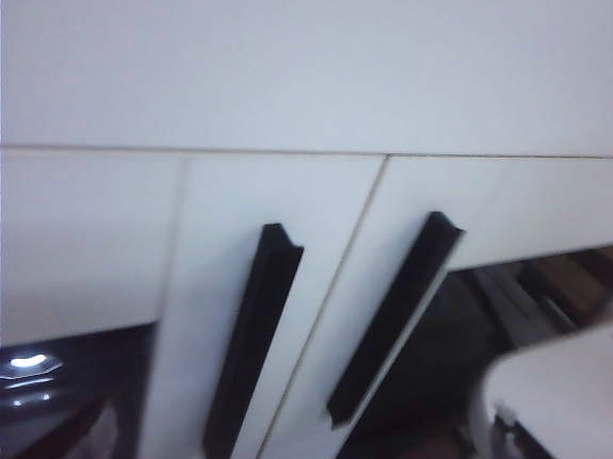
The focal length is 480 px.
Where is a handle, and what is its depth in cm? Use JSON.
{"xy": [278, 258], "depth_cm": 15.7}
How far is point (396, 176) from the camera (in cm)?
17.7
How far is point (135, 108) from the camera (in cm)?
11.4
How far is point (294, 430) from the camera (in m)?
0.277
